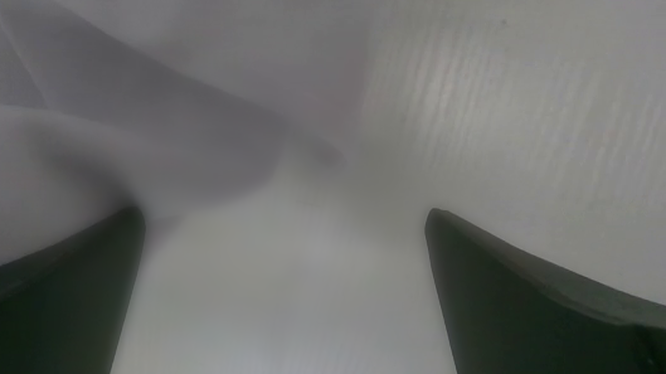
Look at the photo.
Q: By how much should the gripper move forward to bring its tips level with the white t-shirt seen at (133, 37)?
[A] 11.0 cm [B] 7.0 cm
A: [B]
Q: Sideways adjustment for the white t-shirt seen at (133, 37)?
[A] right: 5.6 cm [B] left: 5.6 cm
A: [B]
